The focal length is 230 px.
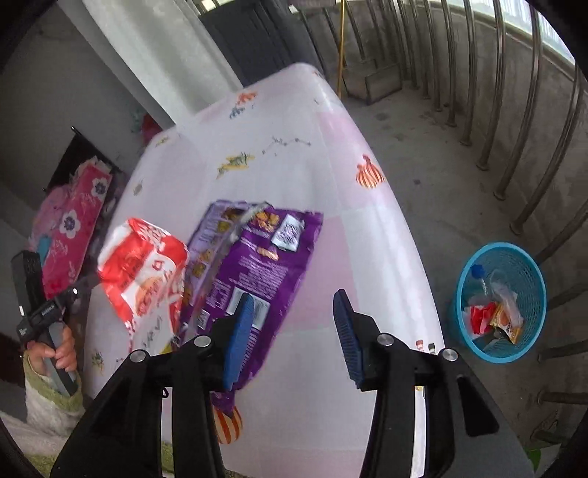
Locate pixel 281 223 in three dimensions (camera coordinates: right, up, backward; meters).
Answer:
(-0.009, 0.018, -0.216)

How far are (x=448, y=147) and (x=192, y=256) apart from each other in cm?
97.1

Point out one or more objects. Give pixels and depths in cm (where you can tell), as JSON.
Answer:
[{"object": "purple bag", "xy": [254, 272], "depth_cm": 20.1}, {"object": "red bag", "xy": [143, 272], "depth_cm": 23.8}, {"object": "blue mesh bin", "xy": [500, 298]}]

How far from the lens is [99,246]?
154.1 cm

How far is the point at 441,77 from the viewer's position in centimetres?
66.4

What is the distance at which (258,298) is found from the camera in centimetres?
19.0

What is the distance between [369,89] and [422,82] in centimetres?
35.1

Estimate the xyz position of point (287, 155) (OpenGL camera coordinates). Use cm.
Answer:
(-0.5, 10.9, -26.9)

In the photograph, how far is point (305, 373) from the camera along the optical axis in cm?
14.7

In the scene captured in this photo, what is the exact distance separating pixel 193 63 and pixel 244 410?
1.048 m

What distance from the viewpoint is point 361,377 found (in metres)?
0.064

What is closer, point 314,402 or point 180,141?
point 314,402

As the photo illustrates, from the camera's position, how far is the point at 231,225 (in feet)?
0.785

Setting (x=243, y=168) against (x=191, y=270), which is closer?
(x=191, y=270)

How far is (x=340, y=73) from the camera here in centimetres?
97.5

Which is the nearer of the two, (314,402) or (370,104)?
(314,402)

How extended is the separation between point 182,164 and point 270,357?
0.394 m

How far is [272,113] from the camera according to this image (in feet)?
1.145
